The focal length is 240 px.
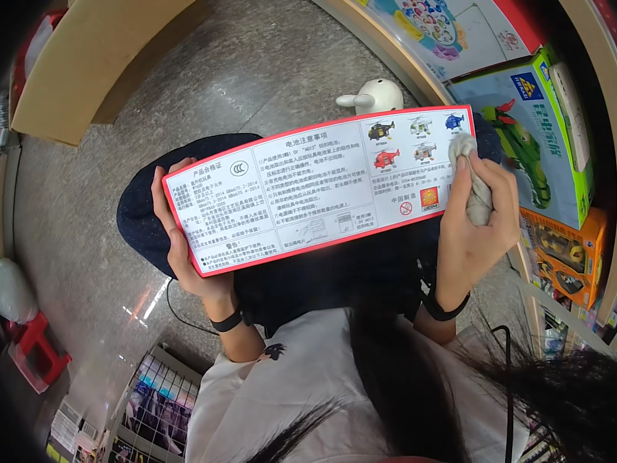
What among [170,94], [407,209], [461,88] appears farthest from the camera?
[170,94]

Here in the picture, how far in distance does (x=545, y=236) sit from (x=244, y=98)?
0.772 metres

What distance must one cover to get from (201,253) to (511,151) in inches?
19.68

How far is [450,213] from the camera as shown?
0.567 ft

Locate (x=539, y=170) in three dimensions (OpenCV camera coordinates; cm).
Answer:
(39.4, -10.5, 24.7)

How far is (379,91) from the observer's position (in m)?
0.361

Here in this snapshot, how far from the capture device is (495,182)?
139 mm

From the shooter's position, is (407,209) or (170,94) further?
(170,94)

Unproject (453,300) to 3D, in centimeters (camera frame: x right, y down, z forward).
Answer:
(14.5, 7.1, 19.9)

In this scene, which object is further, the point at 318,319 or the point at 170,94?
the point at 170,94

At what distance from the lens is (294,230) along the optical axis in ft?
0.631

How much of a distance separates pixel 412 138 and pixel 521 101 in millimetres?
240

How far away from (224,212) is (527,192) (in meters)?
0.534

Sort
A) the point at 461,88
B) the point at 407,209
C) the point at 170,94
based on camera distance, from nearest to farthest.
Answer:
the point at 407,209
the point at 461,88
the point at 170,94

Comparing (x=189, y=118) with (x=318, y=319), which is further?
(x=189, y=118)

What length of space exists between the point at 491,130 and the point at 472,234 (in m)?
0.234

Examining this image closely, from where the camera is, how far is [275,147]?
16.8cm

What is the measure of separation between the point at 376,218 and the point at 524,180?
39.1 centimetres

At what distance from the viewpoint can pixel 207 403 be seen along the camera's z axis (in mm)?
201

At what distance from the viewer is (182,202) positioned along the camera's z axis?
180 mm

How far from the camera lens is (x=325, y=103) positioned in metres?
0.453

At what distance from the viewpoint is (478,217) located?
0.509ft

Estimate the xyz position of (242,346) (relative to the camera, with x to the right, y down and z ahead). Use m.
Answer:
(-0.096, 0.162, 0.299)
